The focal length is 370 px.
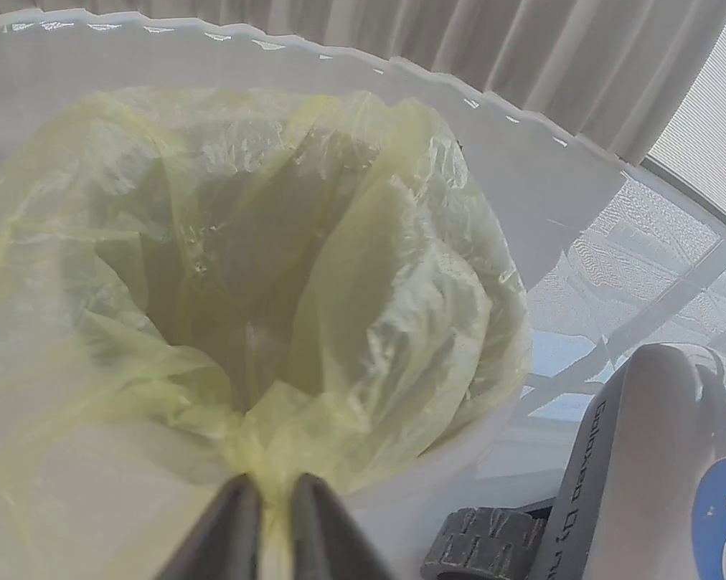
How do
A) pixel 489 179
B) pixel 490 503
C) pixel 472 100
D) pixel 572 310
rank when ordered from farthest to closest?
pixel 472 100
pixel 489 179
pixel 572 310
pixel 490 503

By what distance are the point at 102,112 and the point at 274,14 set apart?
3.991 ft

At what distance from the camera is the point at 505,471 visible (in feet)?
1.322

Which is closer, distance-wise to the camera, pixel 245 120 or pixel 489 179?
pixel 245 120

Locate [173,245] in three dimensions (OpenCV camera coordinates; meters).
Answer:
(-0.096, -0.023, 0.172)

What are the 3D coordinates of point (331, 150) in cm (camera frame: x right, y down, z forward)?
(-1.6, -8.1, 21.1)

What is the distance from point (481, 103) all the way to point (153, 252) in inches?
54.21

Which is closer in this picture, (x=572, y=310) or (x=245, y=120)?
(x=245, y=120)

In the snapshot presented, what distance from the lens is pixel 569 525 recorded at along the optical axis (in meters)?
0.175

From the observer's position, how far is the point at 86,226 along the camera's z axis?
0.380ft

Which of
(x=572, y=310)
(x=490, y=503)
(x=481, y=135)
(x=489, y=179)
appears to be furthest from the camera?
(x=481, y=135)

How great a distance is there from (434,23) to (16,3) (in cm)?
154.8

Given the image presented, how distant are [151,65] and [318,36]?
59.3 centimetres

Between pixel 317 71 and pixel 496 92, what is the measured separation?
0.685 m

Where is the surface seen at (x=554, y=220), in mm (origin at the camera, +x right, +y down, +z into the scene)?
(448, -154, 838)

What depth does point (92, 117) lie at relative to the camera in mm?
121

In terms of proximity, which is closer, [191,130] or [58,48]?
[191,130]

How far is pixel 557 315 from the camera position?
0.619m

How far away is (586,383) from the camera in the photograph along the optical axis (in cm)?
54.4

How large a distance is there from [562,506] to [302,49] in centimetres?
134.1

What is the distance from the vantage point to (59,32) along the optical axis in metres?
0.798

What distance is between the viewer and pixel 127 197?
13.6 centimetres

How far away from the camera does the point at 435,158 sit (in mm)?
193
